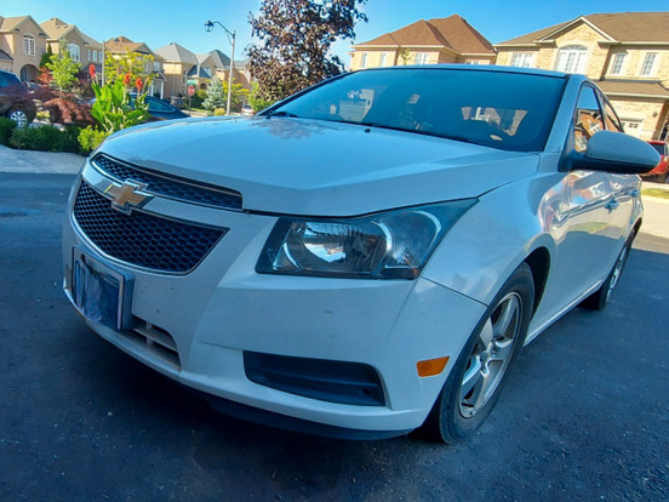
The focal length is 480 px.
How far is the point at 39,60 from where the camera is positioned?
196 ft

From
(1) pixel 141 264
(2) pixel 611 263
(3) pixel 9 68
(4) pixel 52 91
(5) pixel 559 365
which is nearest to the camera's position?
(1) pixel 141 264

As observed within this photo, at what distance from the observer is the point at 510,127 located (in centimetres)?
236

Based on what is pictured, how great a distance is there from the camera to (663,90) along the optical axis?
2917cm

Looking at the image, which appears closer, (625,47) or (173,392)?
(173,392)

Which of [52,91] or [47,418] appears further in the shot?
[52,91]

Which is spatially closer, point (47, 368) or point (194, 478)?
point (194, 478)

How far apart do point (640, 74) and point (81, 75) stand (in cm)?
3636

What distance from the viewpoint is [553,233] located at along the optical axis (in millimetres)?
2035

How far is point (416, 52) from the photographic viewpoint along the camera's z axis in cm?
4313

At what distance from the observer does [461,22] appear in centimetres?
4754

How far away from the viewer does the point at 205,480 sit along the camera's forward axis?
166cm

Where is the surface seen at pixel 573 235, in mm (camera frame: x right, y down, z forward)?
(1196, -76, 2339)

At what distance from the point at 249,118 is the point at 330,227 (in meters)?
1.41

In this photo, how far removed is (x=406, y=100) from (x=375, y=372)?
1780mm

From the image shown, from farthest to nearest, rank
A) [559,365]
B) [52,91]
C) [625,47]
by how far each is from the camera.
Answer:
1. [625,47]
2. [52,91]
3. [559,365]

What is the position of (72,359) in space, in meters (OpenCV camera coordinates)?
(-1.22, 0.50, 2.27)

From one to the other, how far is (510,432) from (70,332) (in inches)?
88.3

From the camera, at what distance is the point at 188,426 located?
191 centimetres

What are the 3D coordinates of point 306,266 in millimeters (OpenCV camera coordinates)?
(-86, 46, 1463)

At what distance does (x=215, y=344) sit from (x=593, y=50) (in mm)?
37439

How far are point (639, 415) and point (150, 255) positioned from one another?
2.54 meters

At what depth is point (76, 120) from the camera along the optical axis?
33.9 feet
